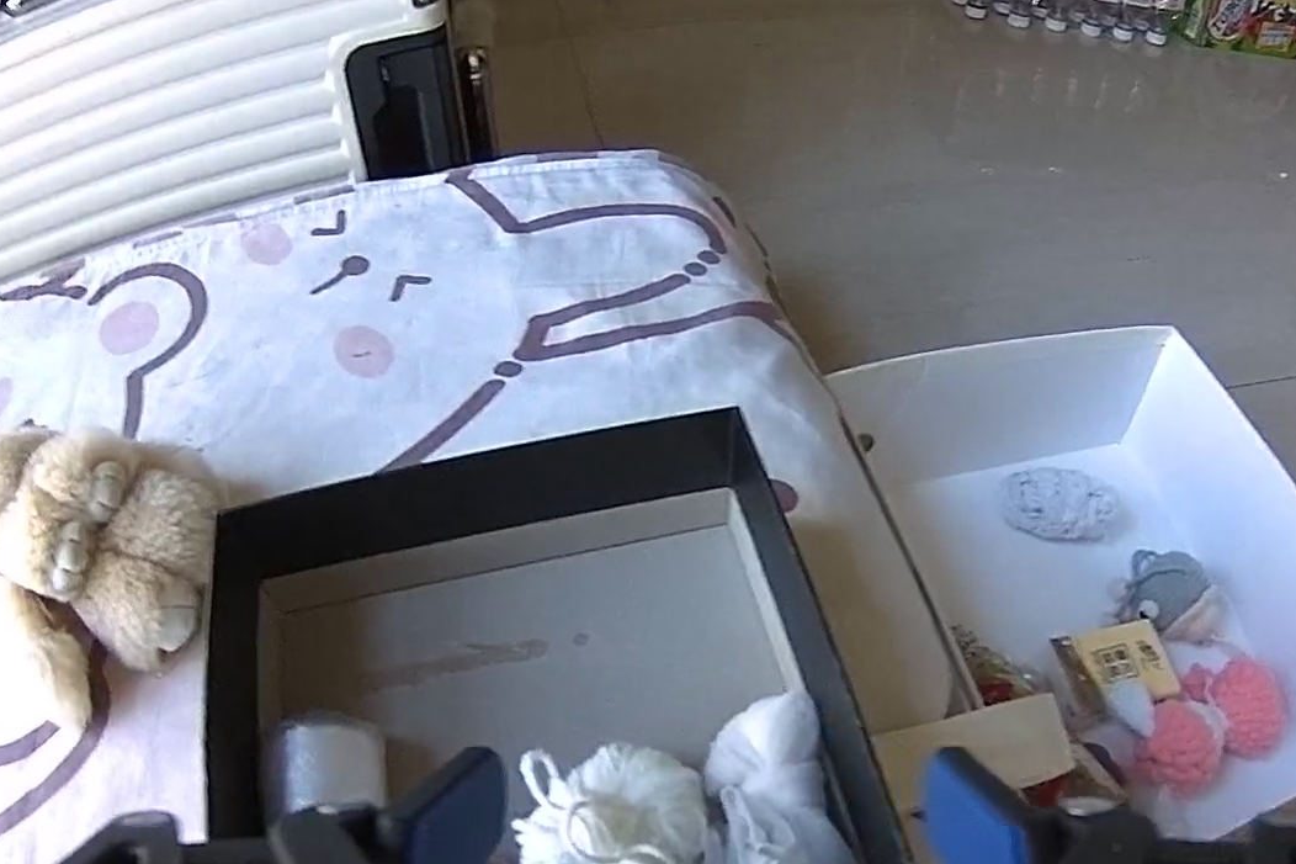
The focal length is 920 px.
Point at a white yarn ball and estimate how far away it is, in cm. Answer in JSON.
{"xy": [611, 842], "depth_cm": 25.3}
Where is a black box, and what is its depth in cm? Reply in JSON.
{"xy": [577, 592], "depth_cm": 36.1}
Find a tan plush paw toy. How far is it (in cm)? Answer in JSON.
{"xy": [97, 524], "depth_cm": 31.6}
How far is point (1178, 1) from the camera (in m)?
1.125
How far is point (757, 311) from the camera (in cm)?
48.0
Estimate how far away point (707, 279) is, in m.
0.486
